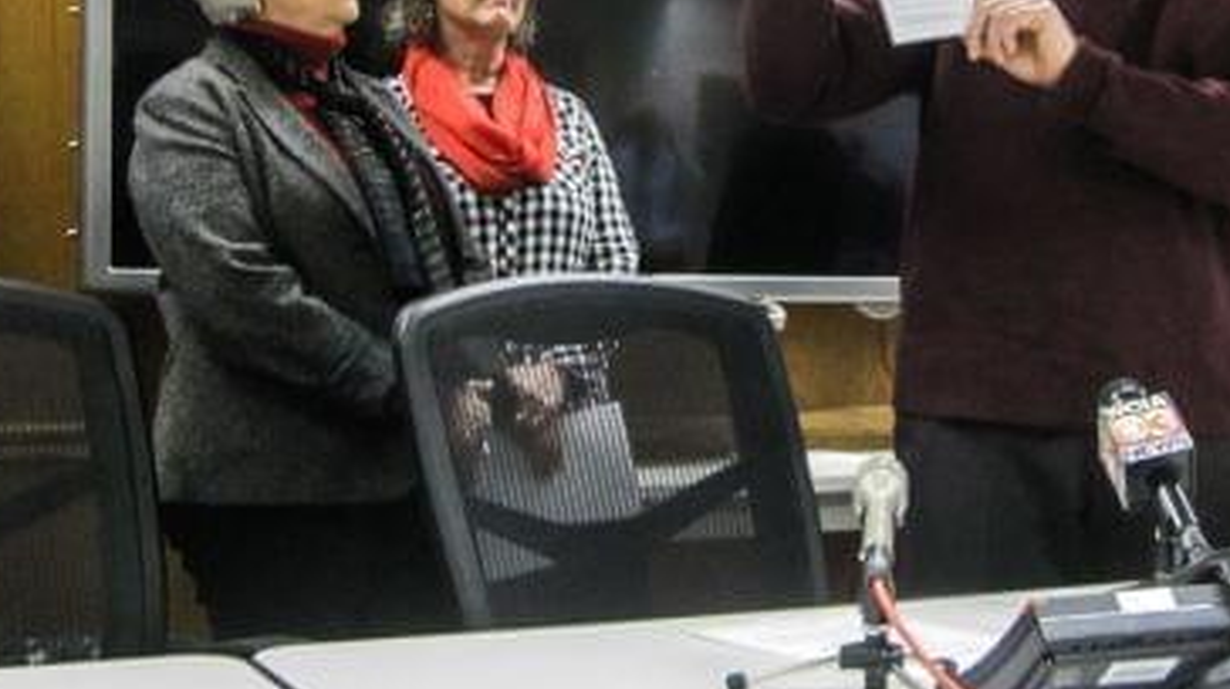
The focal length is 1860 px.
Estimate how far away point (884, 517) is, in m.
1.14
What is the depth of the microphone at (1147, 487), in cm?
110.2
